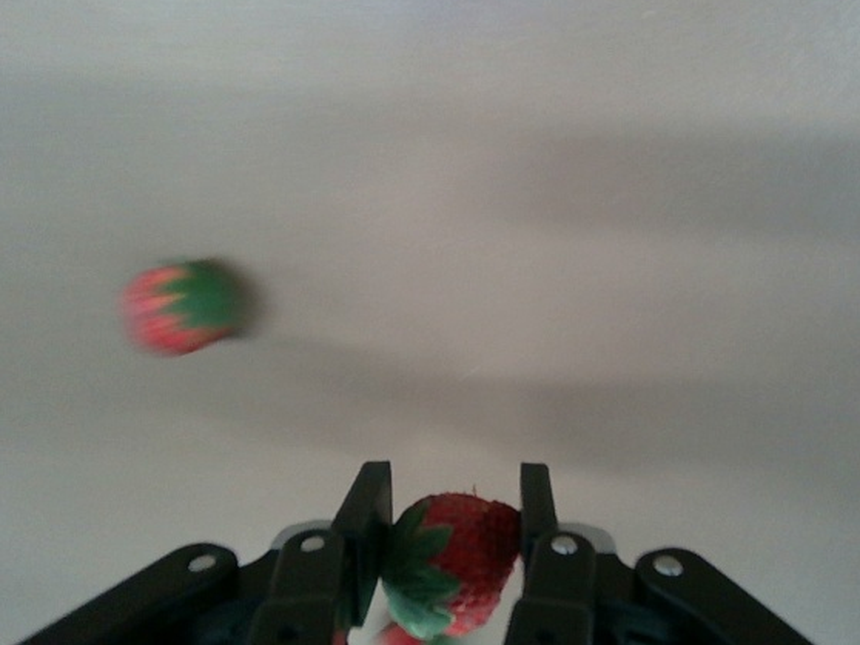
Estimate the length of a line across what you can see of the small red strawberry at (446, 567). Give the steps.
Real span ≈ 2.7 cm
Edge pixels: (386, 555), (505, 580)
Span in pixels = √((505 − 386)² + (580 − 555)²) = 122 px
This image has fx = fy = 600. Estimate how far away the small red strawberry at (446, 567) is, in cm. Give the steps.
Depth = focal length × real span / span in pixels = 600 × 2.7 / 122 = 13.3 cm
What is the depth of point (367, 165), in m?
0.19
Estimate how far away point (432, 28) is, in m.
0.18
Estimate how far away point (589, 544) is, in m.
0.12
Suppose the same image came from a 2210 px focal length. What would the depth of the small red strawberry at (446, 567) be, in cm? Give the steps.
Depth = focal length × real span / span in pixels = 2210 × 2.7 / 122 = 48.9 cm
